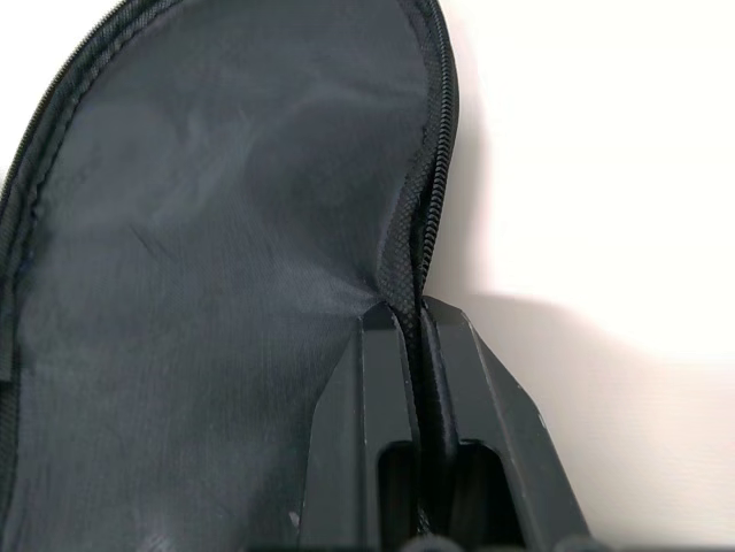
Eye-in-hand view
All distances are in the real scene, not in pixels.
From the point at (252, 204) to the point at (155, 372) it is 0.048 m.
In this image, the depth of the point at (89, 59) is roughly 0.179 m.
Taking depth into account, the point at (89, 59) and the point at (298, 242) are 0.140 m apart.
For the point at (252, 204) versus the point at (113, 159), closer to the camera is the point at (252, 204).
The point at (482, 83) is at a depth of 0.127 m.
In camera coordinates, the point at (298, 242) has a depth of 0.110 m.
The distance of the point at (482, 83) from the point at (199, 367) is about 0.106 m.
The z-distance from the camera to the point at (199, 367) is 0.105 m.
